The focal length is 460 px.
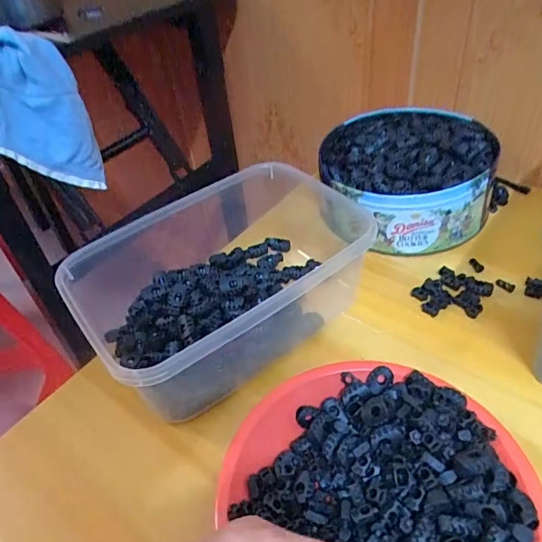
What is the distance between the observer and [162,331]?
0.394 meters

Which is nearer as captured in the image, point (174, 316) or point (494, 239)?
point (174, 316)

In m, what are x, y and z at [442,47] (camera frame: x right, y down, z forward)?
(0.199, -0.258, 0.534)

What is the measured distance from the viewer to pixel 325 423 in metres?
0.324

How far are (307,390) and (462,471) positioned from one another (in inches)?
4.57

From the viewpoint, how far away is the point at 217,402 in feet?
1.208

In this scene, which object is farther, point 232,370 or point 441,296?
point 441,296

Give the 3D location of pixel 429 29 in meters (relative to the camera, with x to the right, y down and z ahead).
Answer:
(0.179, -0.274, 0.523)

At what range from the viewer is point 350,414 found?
1.062 feet

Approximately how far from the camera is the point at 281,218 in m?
0.539

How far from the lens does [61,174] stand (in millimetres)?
481

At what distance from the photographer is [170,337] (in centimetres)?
38.6

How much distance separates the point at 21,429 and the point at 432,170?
17.41 inches

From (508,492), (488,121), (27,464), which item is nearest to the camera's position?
(508,492)

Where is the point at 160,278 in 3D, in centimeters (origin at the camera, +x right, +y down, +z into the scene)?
(-10.2, 0.7, 42.4)

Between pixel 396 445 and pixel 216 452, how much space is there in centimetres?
12.9

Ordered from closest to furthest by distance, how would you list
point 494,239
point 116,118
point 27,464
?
1. point 27,464
2. point 494,239
3. point 116,118

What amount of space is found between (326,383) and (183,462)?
0.120 m

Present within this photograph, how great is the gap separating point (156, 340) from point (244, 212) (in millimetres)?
223

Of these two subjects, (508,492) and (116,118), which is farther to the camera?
(116,118)

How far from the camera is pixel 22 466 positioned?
1.177 ft

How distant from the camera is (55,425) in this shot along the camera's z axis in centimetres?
37.4

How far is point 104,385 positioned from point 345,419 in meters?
0.204
